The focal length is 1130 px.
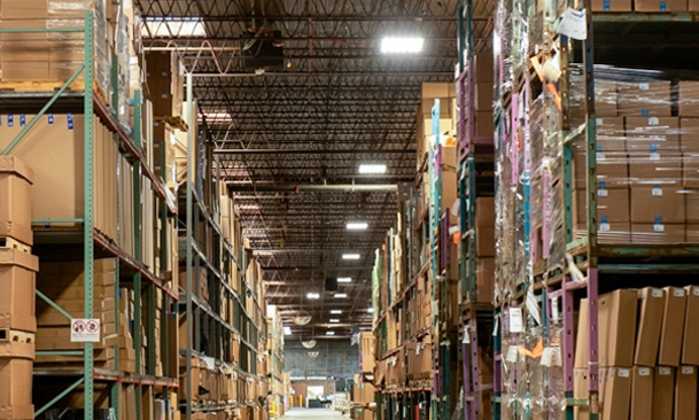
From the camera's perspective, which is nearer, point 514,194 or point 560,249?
point 560,249

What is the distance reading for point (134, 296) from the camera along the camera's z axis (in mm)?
12046

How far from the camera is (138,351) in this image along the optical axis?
12.5 metres

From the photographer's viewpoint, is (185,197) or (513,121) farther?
(185,197)

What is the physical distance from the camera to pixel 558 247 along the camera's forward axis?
7.91 m

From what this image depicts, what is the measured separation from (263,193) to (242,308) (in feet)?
30.0

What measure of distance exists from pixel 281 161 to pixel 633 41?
27594 millimetres

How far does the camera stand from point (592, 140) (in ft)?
24.2

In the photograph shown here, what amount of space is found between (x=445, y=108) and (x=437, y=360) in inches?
190

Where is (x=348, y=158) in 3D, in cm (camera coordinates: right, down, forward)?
(-4, -158, 3512)

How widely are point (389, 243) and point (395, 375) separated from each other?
16.6 ft

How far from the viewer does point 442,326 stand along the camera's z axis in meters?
14.8

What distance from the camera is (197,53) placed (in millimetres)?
25117

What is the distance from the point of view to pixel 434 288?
15554 millimetres

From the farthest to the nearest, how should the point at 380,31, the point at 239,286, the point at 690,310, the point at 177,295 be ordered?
the point at 239,286 → the point at 380,31 → the point at 177,295 → the point at 690,310

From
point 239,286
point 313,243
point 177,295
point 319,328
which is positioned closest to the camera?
point 177,295

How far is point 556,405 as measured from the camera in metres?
7.99

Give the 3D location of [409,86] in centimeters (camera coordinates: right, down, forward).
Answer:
(147, -303, 2809)

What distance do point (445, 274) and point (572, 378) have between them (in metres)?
6.83

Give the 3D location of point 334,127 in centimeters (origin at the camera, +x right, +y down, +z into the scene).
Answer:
(-42, -231, 3200)

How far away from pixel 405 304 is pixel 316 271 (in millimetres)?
32843

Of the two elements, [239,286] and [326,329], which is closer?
[239,286]

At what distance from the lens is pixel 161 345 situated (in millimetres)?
15083
